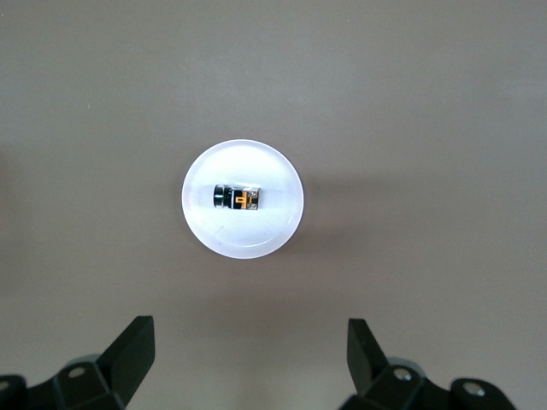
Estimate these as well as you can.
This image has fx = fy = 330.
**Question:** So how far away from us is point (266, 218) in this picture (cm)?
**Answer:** The depth is 52.2 centimetres.

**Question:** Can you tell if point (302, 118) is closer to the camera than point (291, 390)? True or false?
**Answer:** true

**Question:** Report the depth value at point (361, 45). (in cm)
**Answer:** Its depth is about 46.6 centimetres.

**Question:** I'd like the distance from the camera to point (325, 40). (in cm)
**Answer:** Roughly 46.5 centimetres.

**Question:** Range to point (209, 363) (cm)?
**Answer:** The depth is 58.3 centimetres.

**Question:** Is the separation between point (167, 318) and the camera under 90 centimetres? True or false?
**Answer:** true

